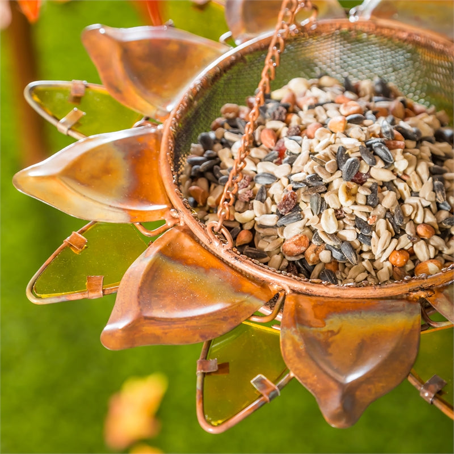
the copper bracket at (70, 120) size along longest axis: 1.4 centimeters
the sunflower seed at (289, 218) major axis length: 1.1 centimeters
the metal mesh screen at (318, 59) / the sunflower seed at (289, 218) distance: 12.2 centimeters
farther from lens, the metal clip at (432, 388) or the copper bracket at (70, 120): The copper bracket
